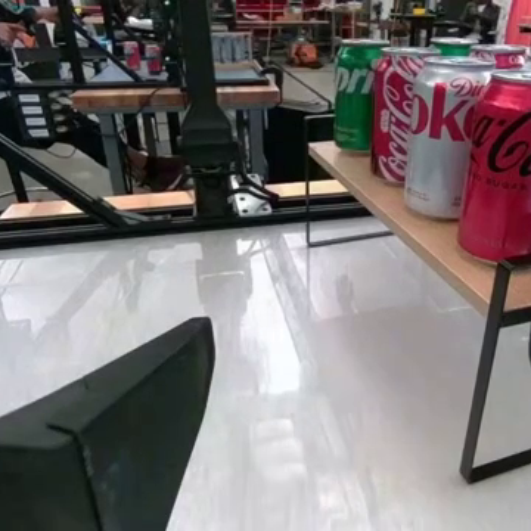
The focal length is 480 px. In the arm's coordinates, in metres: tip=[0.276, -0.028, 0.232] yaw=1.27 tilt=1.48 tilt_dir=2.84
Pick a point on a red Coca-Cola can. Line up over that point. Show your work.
Red Coca-Cola can: pixel (528, 109)
Where the gripper would land: below the picture
Gap right in the picture: about 0.103 m
Gap up in the picture: about 0.196 m
Picture right, in the arm's axes = (cos(yaw), sin(yaw)) = (cos(1.27), sin(1.27)) = (0.296, 0.955)
Picture up, in the arm's axes = (-sin(yaw), cos(yaw)) = (-0.955, 0.296)
Move = gap right * picture right + gap up * picture up = 0.103 * (0.296, 0.955) + 0.196 * (-0.955, 0.296) = (-0.157, 0.156) m
New position = tip + move = (0.276, -0.028) + (-0.157, 0.156) = (0.119, 0.128) m
Length of the move = sqrt((-0.157)^2 + 0.156^2) = 0.221 m
Lined up before the move (within 0.02 m)? 0.221 >= 0.02, so no
